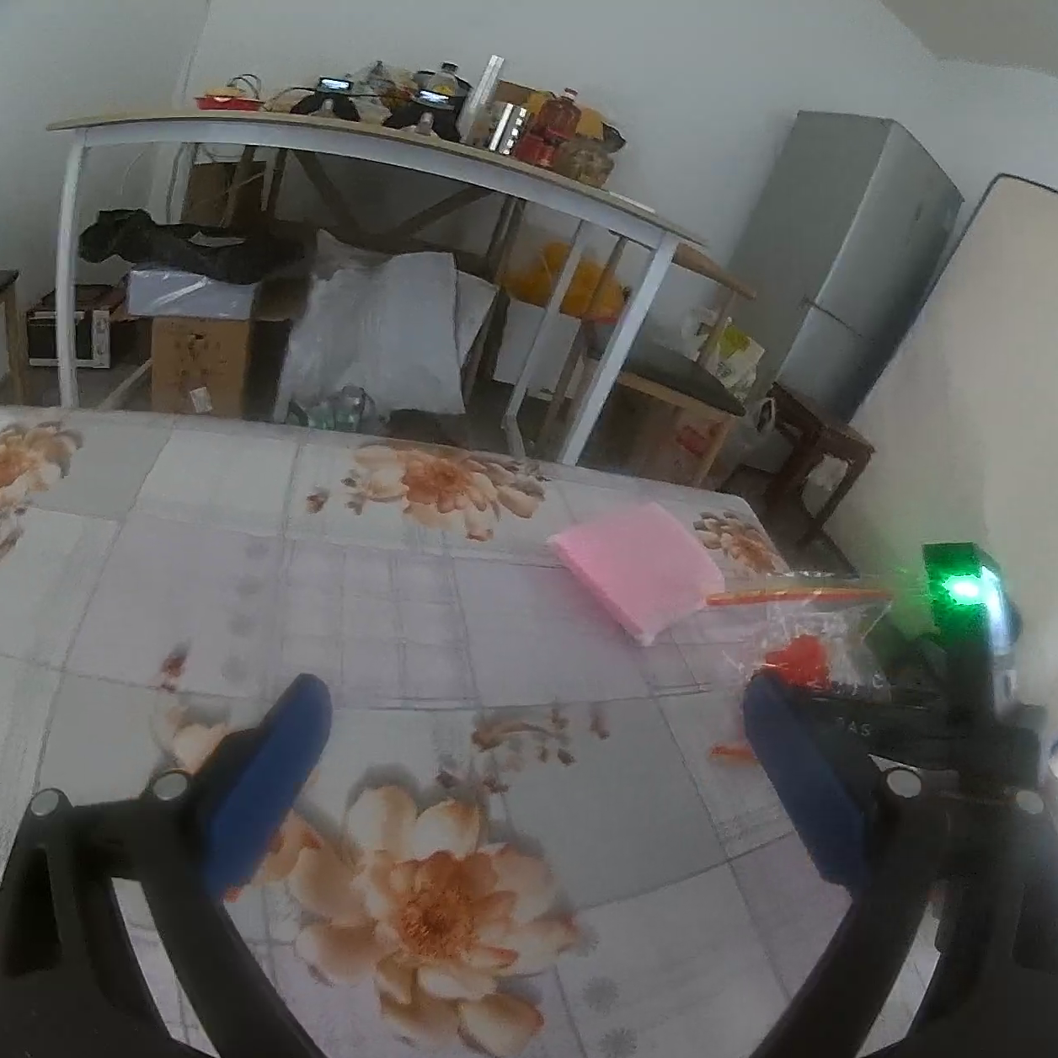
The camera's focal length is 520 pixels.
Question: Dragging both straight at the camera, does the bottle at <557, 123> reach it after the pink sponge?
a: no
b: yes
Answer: b: yes

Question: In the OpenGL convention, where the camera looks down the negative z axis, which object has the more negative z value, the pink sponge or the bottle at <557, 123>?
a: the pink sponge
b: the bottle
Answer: b: the bottle

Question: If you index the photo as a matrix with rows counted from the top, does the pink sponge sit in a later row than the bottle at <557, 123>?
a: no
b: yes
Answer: b: yes

